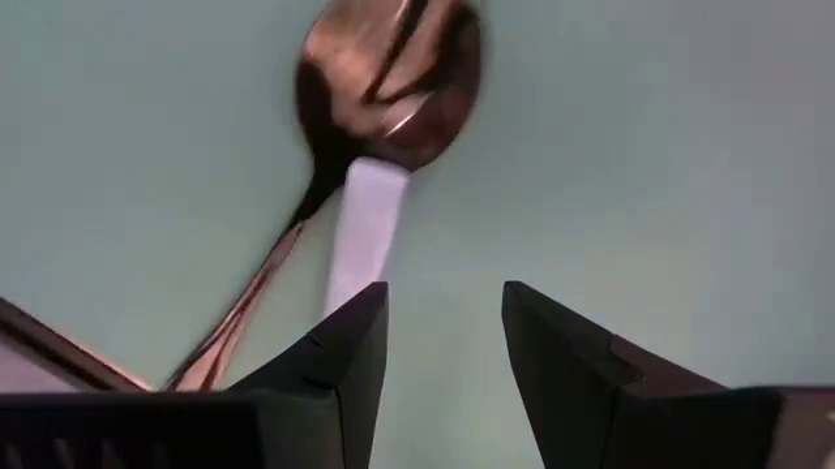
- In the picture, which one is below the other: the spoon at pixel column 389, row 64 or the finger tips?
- The finger tips.
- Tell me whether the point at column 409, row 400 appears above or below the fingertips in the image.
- Below.
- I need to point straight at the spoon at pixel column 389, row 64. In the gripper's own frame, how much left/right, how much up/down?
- 0.7 in to the left / 2.3 in up.
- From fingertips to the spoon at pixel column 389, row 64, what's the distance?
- 2.5 in.
